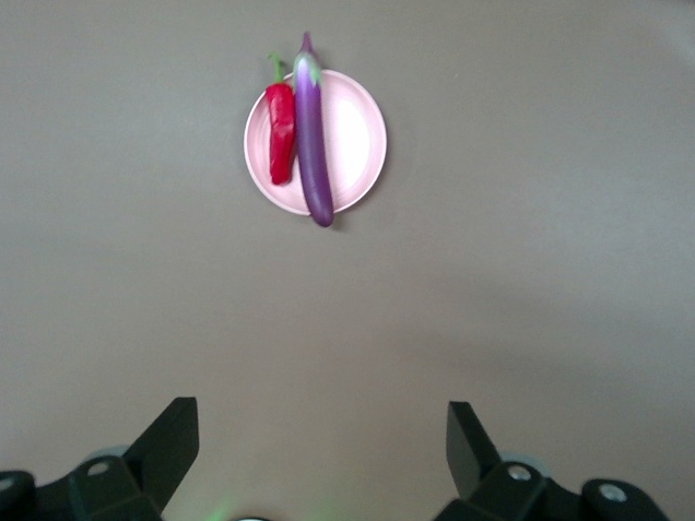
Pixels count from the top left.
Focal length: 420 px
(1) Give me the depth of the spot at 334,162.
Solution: 609 millimetres
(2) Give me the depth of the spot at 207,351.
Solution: 655 millimetres
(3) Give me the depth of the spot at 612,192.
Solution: 596 millimetres
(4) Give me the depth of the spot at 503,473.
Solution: 105 millimetres
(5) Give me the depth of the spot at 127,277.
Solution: 650 millimetres
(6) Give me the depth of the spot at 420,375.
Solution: 640 millimetres
